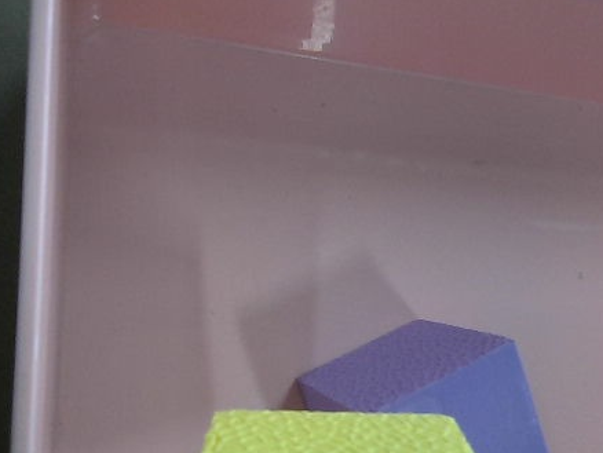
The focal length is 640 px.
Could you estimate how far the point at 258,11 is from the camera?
0.724ft

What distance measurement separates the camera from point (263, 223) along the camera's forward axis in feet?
0.820

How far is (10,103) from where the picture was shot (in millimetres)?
217

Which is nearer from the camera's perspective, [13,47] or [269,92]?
[13,47]

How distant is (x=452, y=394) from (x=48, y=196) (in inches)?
5.55

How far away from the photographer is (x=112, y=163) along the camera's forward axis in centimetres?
22.9

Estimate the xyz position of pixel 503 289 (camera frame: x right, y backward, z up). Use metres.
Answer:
(0.091, -0.292, -0.029)

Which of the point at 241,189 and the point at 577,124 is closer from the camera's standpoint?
the point at 241,189

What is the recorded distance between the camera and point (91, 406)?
0.223 metres

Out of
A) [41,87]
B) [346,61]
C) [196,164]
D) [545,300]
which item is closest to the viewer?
[41,87]

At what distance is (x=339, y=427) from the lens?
0.107 m

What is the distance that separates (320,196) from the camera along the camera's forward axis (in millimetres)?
259

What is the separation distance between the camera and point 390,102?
27.3cm

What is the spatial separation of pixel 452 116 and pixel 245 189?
0.101 m

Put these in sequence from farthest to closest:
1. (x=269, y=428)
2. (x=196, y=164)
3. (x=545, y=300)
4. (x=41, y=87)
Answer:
(x=545, y=300) > (x=196, y=164) > (x=41, y=87) > (x=269, y=428)

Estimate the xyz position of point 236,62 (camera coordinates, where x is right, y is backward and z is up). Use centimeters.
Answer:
(-2.5, -24.8, 6.3)

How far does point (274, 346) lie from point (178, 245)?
0.055 m

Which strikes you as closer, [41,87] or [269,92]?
[41,87]

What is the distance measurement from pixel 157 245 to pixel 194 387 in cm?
5.5

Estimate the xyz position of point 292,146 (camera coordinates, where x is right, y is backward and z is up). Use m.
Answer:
(-0.004, -0.256, 0.032)

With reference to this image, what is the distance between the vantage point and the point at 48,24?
0.130m

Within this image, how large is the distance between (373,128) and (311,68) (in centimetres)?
3.6

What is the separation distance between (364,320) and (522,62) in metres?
0.124
